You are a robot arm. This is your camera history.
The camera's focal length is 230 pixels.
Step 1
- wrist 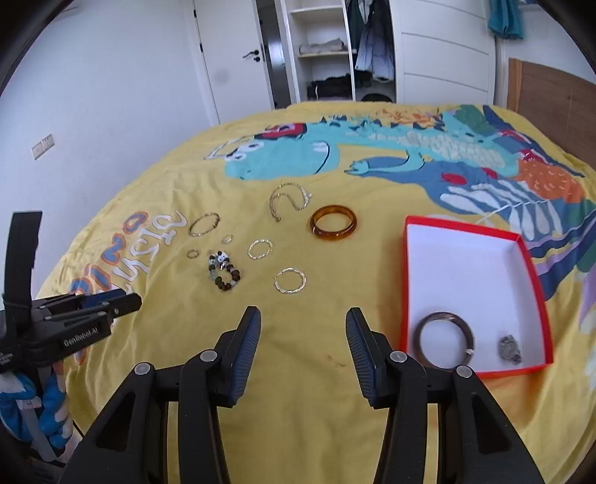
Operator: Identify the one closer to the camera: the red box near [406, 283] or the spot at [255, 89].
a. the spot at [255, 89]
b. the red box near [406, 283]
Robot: b
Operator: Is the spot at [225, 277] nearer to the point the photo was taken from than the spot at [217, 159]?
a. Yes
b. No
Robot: a
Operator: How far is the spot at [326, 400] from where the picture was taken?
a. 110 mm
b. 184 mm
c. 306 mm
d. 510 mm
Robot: b
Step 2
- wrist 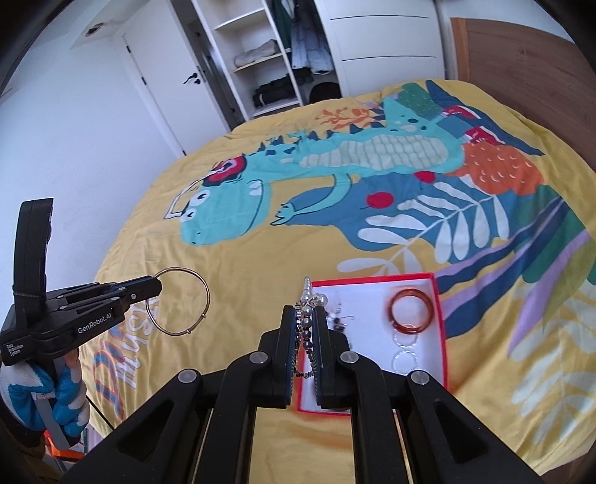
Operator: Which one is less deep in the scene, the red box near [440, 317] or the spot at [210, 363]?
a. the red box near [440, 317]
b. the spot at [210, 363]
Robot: a
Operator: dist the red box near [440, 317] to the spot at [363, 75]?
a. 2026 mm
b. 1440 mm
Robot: b
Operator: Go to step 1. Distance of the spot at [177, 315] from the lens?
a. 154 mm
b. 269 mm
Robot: b
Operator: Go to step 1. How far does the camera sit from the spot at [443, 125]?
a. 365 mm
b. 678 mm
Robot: b
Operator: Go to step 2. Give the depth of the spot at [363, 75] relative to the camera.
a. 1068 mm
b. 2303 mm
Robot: a
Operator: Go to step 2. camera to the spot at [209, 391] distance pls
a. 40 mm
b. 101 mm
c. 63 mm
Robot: c
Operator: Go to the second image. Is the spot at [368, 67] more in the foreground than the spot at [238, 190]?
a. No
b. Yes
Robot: a
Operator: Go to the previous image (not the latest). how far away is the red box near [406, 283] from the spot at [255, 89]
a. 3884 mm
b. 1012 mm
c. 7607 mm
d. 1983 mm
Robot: d
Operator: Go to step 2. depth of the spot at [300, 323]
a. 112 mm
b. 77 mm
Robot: a
